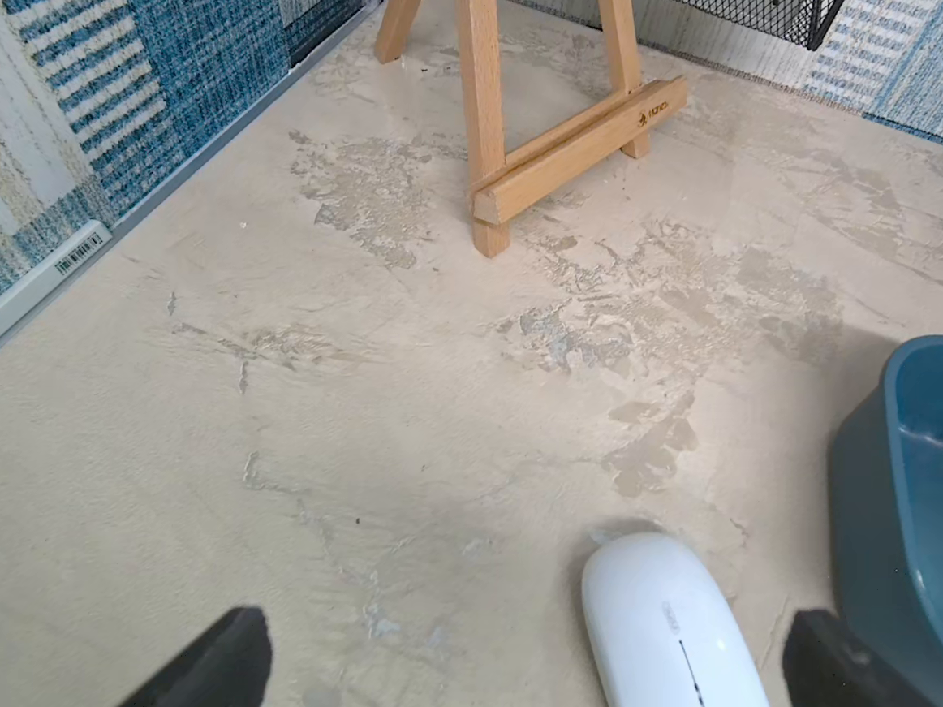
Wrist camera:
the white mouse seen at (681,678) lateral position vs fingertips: right 5.5cm
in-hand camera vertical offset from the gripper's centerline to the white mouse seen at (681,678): down 11.2cm
